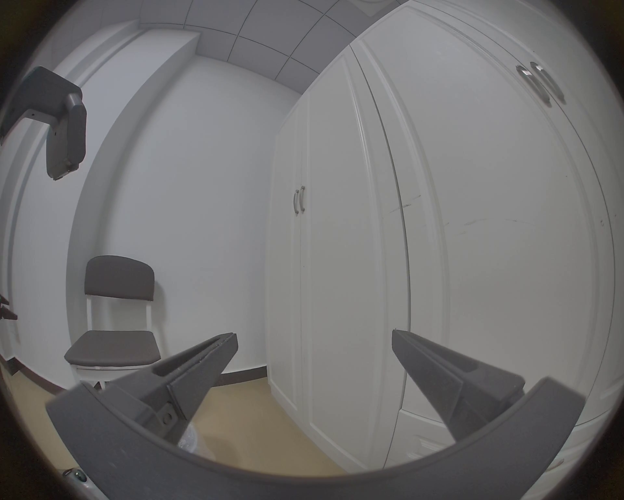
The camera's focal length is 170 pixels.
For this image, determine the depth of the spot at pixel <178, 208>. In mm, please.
863 mm from the camera.
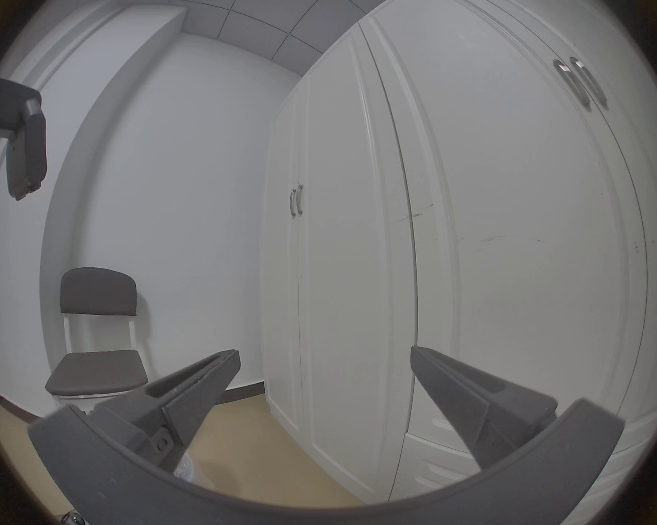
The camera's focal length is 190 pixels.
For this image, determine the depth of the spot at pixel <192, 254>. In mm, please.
880 mm from the camera.
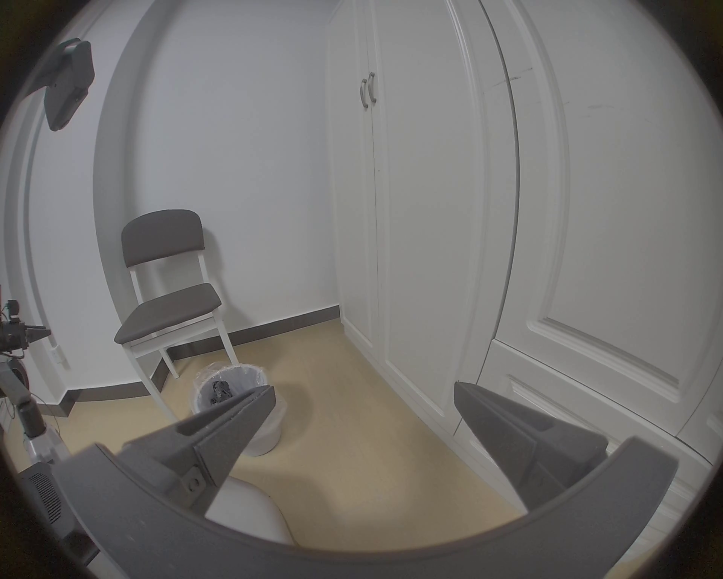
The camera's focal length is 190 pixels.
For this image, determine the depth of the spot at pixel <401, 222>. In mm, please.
478 mm from the camera.
